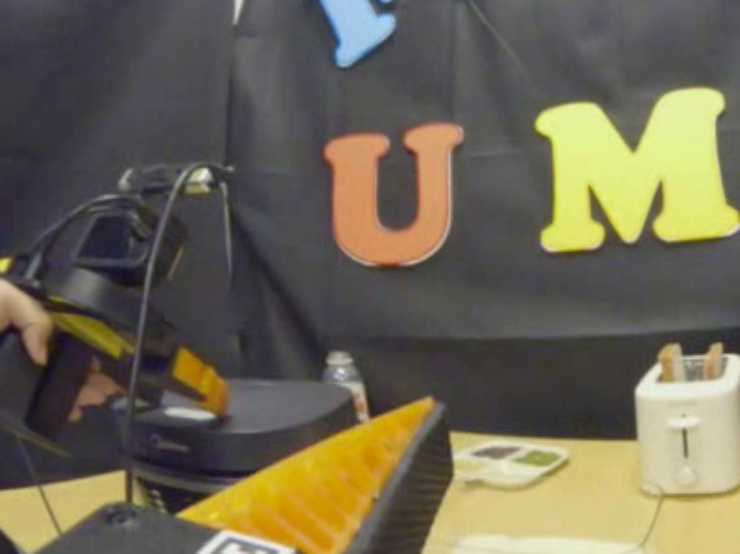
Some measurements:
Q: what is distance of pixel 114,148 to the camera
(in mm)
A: 1270 millimetres
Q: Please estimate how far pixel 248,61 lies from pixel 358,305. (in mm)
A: 719 millimetres
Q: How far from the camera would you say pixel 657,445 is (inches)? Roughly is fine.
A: 26 inches
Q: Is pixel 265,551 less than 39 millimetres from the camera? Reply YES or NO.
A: NO
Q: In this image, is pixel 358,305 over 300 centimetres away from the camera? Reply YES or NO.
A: NO
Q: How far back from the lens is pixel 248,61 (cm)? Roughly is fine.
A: 141 centimetres
